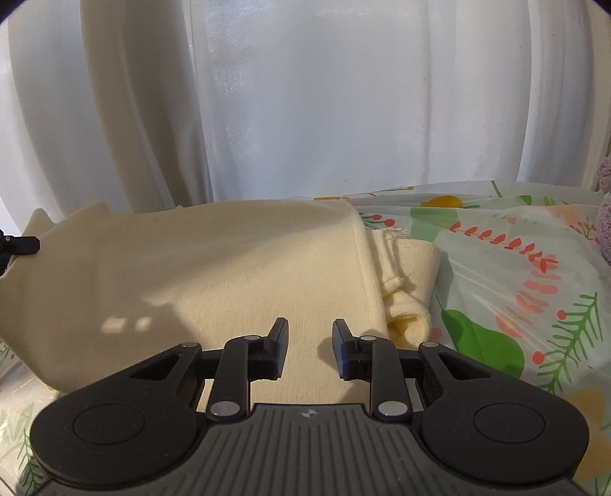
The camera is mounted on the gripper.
In this image, the depth of point 104,113 is roughly 11.2 inches.
Checking point 529,320 against point 449,174, the one with less depth is point 529,320.
Seen from the camera, point 224,97 lies at a depth of 12.7 inches.
Measured from the camera, point 381,280 is 7.9 inches away.
